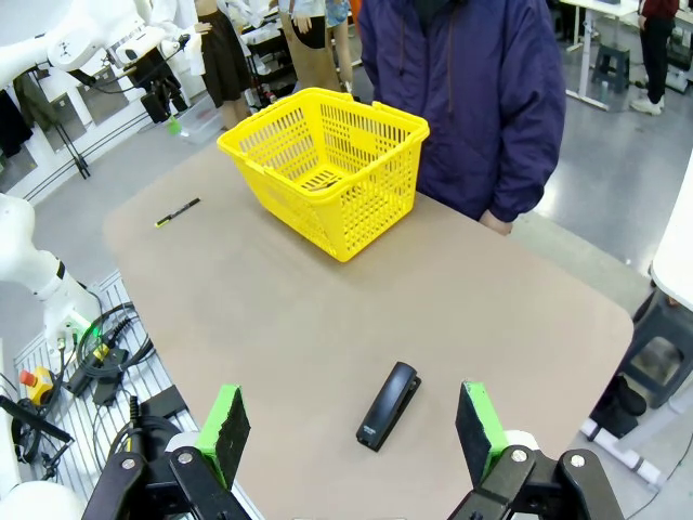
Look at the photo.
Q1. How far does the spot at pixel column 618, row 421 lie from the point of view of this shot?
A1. The depth is 42.7 in.

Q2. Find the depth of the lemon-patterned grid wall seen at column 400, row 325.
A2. I don't see a lemon-patterned grid wall.

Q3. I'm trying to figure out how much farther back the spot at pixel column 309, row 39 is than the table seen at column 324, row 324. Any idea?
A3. About 51.1 in further away.

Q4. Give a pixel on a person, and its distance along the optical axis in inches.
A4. column 467, row 96, 24.3 in

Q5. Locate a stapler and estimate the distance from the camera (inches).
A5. column 390, row 405, 18.5 in

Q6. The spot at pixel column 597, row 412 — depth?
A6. The camera is 45.0 in from the spot at pixel column 597, row 412.

